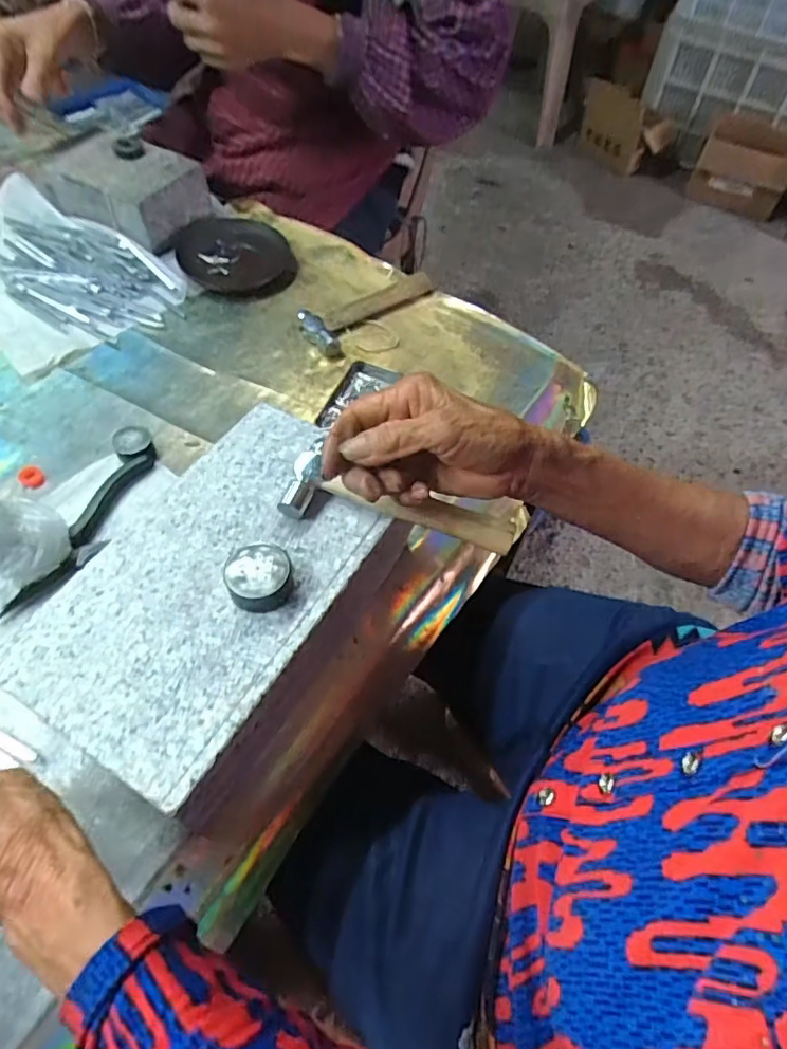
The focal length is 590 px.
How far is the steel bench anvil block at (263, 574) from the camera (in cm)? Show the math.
Edges: (223, 579), (294, 579)
Actual size across the line of sight: about 4.3 cm
Size in pixels = 294 - 223 = 71 px
Depth = focal length * actual size / size in pixels = 590 * 4.3 / 71 = 35.7 cm
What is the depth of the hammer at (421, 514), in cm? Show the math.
Edges: (295, 459), (521, 534)
Actual size across the line of sight: about 15.9 cm
Size in pixels = sqrt((521 - 295)^2 + (534 - 459)^2) = 238 px
Depth = focal length * actual size / size in pixels = 590 * 15.9 / 238 = 39.4 cm
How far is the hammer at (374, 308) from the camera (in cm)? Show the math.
Edges: (302, 333), (433, 289)
Actual size across the line of sight: about 14.6 cm
Size in pixels = sqrt((433 - 302)^2 + (333 - 289)^2) = 138 px
Depth = focal length * actual size / size in pixels = 590 * 14.6 / 138 = 62.4 cm
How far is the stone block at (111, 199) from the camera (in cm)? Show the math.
Edges: (44, 148), (198, 216)
Actual size across the line of sight: about 19.8 cm
Size in pixels = sqrt((198 - 44)^2 + (216 - 148)^2) = 168 px
Depth = focal length * actual size / size in pixels = 590 * 19.8 / 168 = 69.5 cm
